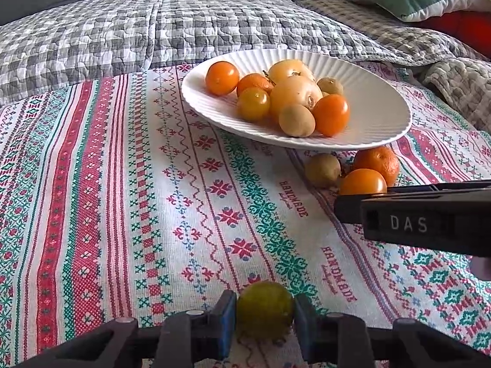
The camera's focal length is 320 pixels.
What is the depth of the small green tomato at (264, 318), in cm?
14.9
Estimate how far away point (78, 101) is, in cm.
31.6
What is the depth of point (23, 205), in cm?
20.2
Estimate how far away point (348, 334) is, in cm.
8.9
